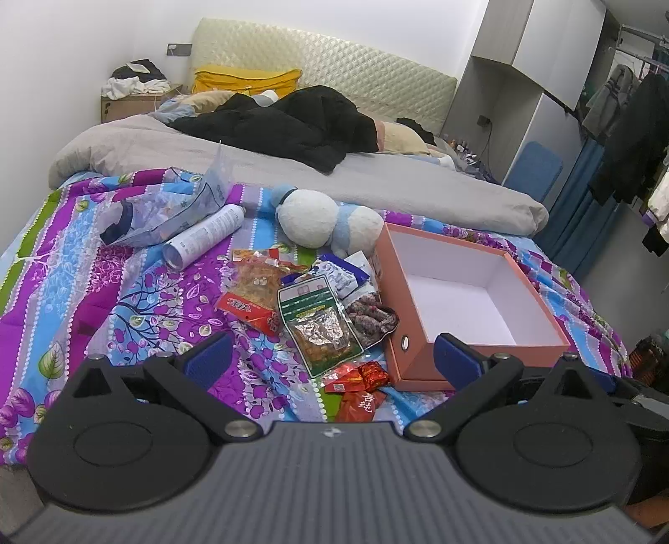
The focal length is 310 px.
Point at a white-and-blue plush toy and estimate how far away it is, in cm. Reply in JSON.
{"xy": [310, 218], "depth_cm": 64.3}
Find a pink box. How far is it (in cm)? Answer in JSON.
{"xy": [444, 284], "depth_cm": 71.9}
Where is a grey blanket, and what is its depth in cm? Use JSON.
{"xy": [138, 142], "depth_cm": 71.2}
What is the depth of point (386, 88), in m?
1.883
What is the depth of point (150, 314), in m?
0.424
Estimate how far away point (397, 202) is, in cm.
86.6
